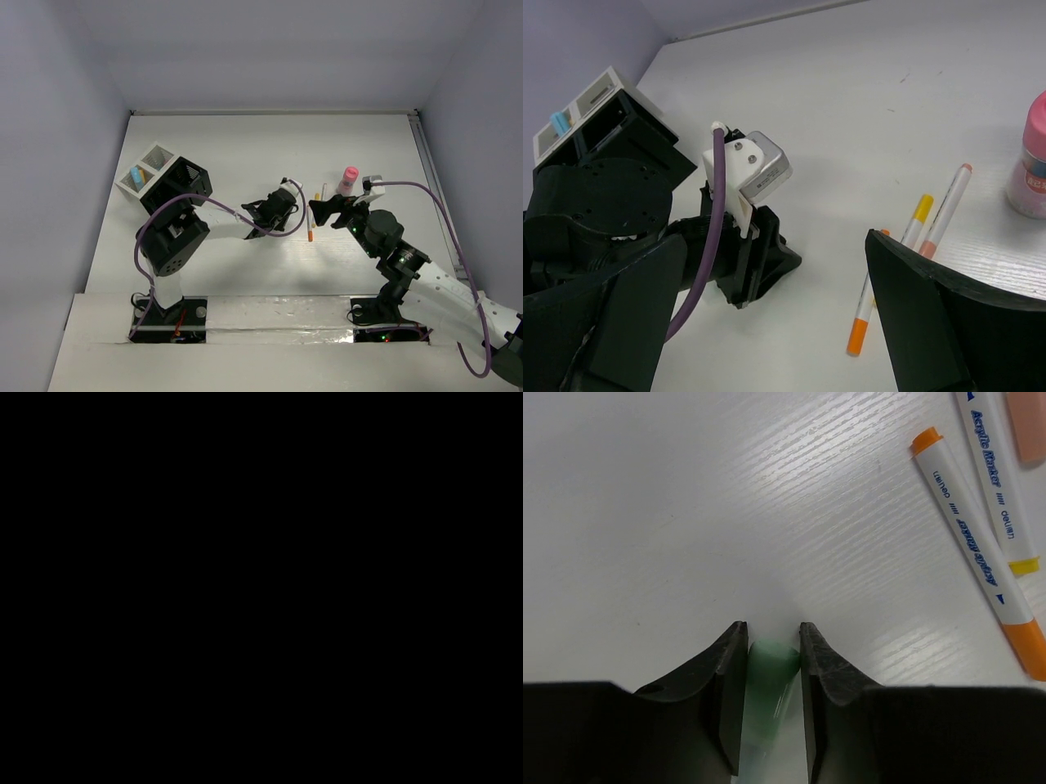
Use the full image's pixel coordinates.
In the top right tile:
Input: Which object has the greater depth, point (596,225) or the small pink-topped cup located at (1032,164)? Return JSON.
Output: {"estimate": "small pink-topped cup located at (1032,164)"}
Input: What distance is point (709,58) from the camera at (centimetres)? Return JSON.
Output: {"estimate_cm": 68.3}
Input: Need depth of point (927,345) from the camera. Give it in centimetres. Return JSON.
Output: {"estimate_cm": 8.4}
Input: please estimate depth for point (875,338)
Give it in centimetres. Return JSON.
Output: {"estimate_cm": 28.9}
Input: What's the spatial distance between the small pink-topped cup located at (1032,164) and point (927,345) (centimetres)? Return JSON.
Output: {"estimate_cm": 21.0}
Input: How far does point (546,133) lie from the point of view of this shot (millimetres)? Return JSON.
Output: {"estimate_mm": 551}
